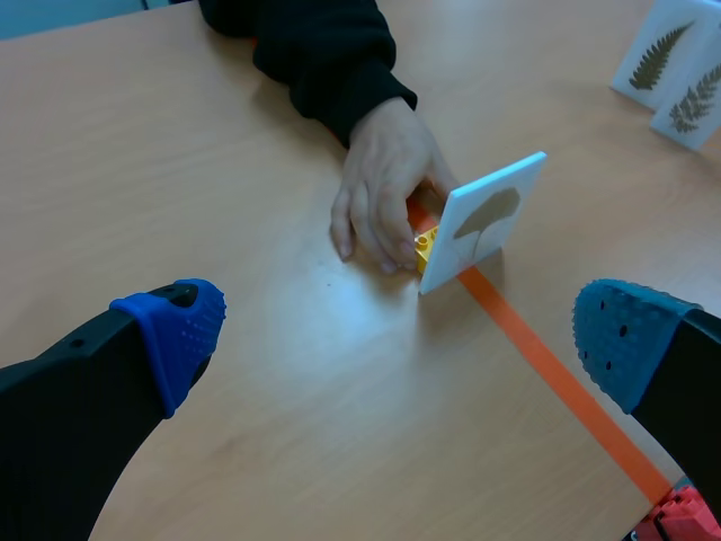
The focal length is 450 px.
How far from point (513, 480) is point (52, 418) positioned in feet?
0.886

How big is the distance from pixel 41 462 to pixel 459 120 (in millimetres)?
451

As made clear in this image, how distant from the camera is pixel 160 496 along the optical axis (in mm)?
253

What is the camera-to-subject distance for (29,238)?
33.5 centimetres

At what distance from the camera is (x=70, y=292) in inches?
12.39

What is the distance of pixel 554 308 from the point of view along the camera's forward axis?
0.340 metres

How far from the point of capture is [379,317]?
0.323 m

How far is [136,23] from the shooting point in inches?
19.31

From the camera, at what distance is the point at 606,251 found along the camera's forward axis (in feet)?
1.228

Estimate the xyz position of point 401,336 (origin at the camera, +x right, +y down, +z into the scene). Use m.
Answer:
(0.027, 0.041, 0.317)

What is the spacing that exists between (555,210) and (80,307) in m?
0.389

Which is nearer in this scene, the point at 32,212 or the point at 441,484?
the point at 441,484

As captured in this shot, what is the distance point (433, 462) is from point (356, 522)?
58 mm

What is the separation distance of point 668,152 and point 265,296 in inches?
16.99

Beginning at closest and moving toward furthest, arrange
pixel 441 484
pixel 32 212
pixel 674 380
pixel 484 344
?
1. pixel 674 380
2. pixel 441 484
3. pixel 484 344
4. pixel 32 212

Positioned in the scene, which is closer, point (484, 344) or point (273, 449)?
point (273, 449)

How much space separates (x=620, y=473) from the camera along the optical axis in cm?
27.9

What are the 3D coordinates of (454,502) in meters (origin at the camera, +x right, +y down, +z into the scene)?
(0.054, 0.134, 0.264)

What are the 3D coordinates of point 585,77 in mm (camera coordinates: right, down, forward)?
(256, -234, 508)

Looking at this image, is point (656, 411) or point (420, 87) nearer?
point (656, 411)

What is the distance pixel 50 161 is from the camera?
376 mm

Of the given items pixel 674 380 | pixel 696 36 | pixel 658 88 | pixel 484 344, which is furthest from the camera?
pixel 658 88

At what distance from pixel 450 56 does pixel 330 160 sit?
0.220m
